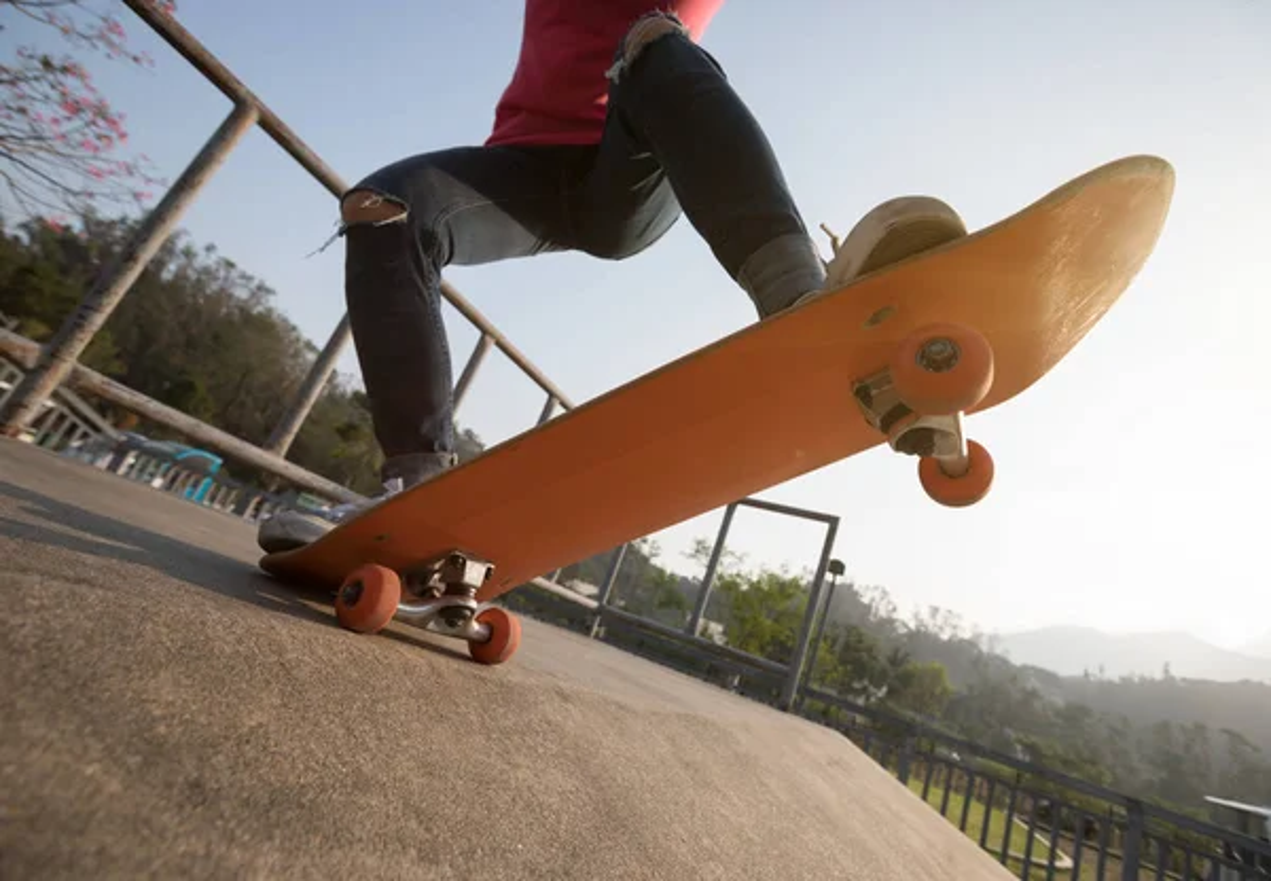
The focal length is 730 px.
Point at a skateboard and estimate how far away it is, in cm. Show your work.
Pixel: (757, 411)
Opposite edges: (337, 602), (1164, 221)
Apparent size = √((1164 - 337)² + (602 - 221)²) = 911 px
Actual size ≈ 77.9 cm
Distance from the camera = focal length × actual size / apparent size = 730 × 77.9 / 911 = 62.4 cm
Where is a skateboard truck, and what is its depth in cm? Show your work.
Pixel: (433, 604)
Opposite edges: (342, 585), (520, 623)
Apparent size = √((520 - 342)² + (623 - 585)²) = 182 px
Actual size ≈ 17.5 cm
Distance from the camera = focal length × actual size / apparent size = 730 × 17.5 / 182 = 70.2 cm
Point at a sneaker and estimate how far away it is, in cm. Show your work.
Pixel: (323, 524)
Opposite edges: (259, 545), (456, 458)
Apparent size = √((456 - 259)² + (545 - 458)²) = 215 px
Actual size ≈ 22.1 cm
Distance from the camera = focal length × actual size / apparent size = 730 × 22.1 / 215 = 75.0 cm
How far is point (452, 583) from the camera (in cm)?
70.8
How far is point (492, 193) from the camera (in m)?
0.822
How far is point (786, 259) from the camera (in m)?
0.665
